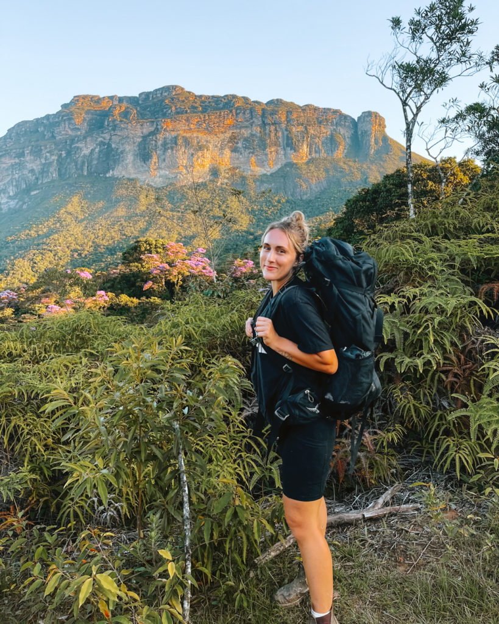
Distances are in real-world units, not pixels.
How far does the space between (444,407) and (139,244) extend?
17.4 metres

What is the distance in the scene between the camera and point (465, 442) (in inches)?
94.0

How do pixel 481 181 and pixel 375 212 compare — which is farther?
pixel 375 212

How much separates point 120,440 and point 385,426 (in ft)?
6.53

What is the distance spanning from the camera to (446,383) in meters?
2.61

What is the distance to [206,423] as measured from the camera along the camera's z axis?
164cm

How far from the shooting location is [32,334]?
13.4 ft

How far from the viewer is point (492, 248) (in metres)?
3.20

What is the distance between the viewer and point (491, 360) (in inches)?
104

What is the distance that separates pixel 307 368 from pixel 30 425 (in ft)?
6.99

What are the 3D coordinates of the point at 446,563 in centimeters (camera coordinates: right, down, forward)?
(101, 129, 193)

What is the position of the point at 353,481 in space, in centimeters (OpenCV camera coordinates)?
(72, 118, 263)

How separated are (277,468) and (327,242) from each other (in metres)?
1.55

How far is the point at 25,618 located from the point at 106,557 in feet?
2.24

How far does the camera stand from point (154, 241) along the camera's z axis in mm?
18266

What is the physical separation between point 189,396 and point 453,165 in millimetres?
11949

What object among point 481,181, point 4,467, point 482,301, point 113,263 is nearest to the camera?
point 4,467

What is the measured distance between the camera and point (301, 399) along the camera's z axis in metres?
1.49

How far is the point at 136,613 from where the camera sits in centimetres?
153

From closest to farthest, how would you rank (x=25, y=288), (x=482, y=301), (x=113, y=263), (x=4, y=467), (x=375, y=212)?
(x=4, y=467) < (x=482, y=301) < (x=375, y=212) < (x=25, y=288) < (x=113, y=263)

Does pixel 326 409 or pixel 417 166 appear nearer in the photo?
pixel 326 409

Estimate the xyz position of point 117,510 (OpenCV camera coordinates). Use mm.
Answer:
(-865, 1307, 2480)

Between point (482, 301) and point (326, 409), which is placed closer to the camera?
point (326, 409)
